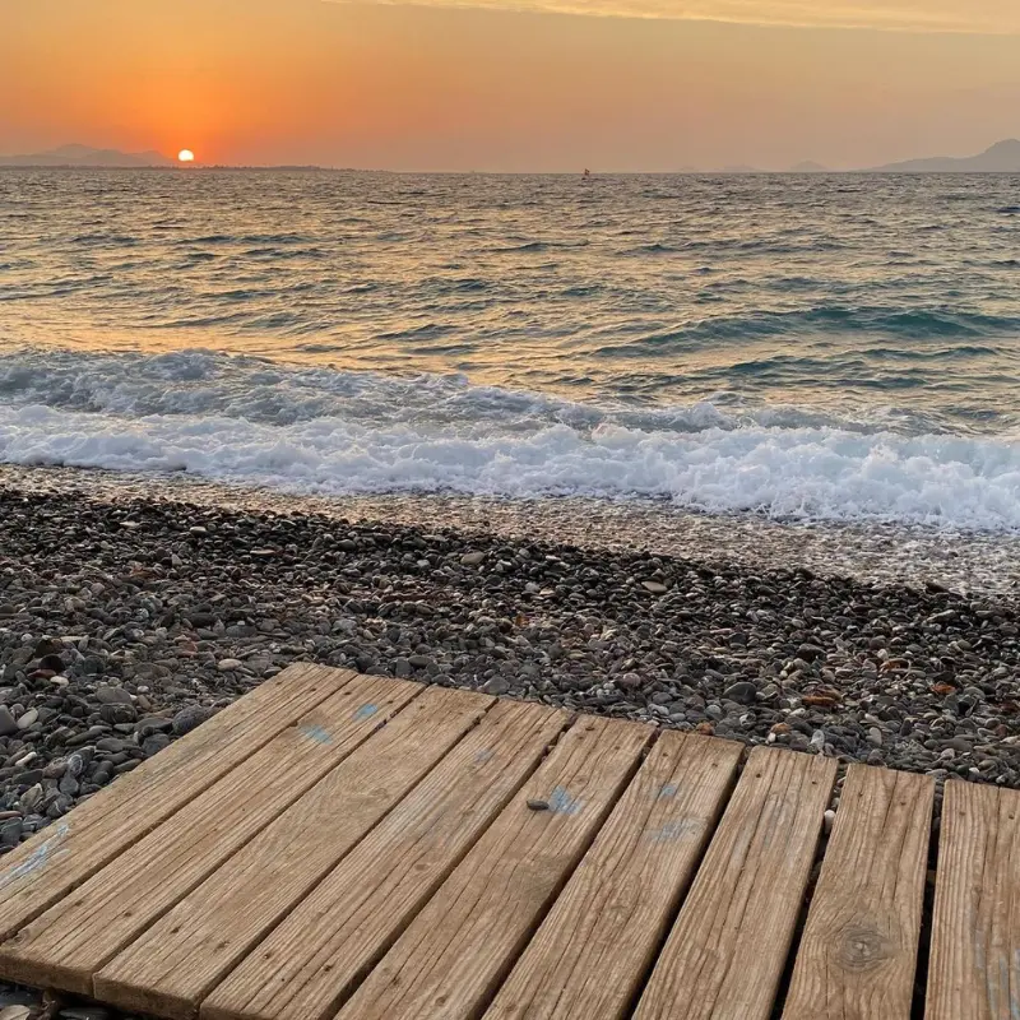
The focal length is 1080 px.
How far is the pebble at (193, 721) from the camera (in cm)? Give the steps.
Edge pixels: (173, 733), (212, 707)
Real size: about 20.6 cm
Apparent size = sqrt((212 - 173)^2 + (733 - 707)^2) = 47 px
Distance = focal length * real size / apparent size = 1080 * 20.6 / 47 = 473.4 cm
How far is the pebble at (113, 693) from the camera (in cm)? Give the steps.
Edge pixels: (95, 695), (131, 695)
Real size: about 16.7 cm
Apparent size = 131 - 95 = 36 px
Distance = focal length * real size / apparent size = 1080 * 16.7 / 36 = 501.0 cm
